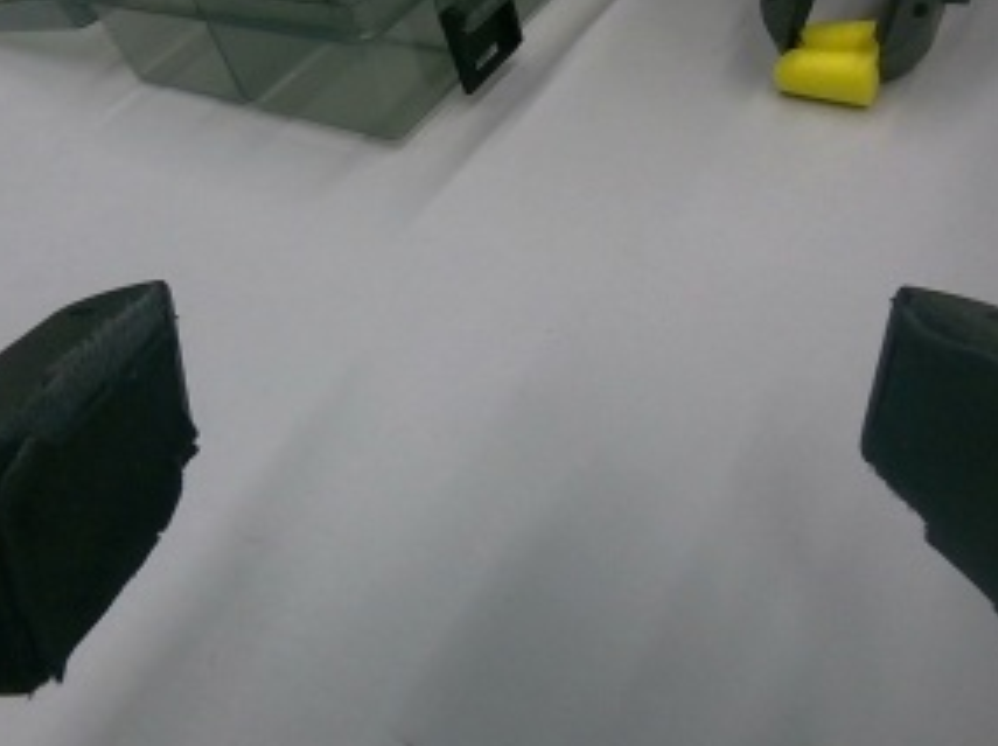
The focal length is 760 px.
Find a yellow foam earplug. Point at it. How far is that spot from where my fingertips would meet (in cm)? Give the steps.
Where the fingertips would meet: at (540, 363), depth ≈ 11.2 cm
Yellow foam earplug: at (824, 71), depth ≈ 18.7 cm
Ahead = object depth - fingertip depth = 18.7 - 11.2 = 7.5 cm
Right of the fingertips ≈ 7.7 cm
Down from the fingertips ≈ -7.1 cm
Straight-line distance = √(ahead² + right² + down²) = √(7.5² + 7.7² + (-7.1)²) = 12.9 cm
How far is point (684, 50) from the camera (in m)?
0.219
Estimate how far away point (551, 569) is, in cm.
12.9
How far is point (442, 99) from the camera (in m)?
0.223
